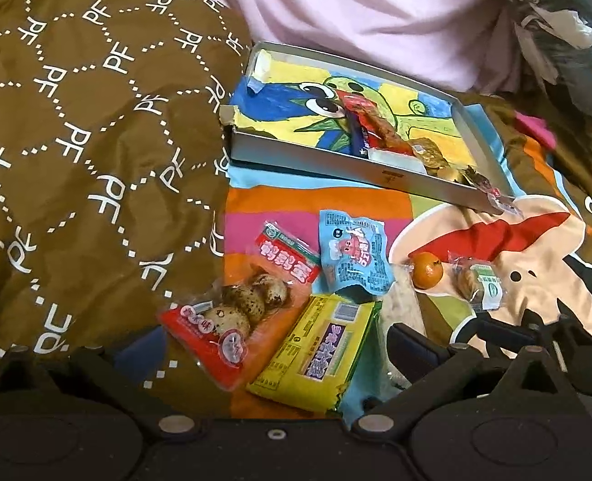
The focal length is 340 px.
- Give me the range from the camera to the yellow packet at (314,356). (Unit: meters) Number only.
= 0.201
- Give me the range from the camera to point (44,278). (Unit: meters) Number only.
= 0.165
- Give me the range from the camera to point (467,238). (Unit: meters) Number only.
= 0.372
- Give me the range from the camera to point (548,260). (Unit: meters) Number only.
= 0.341
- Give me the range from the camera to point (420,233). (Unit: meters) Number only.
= 0.356
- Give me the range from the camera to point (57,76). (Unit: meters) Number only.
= 0.219
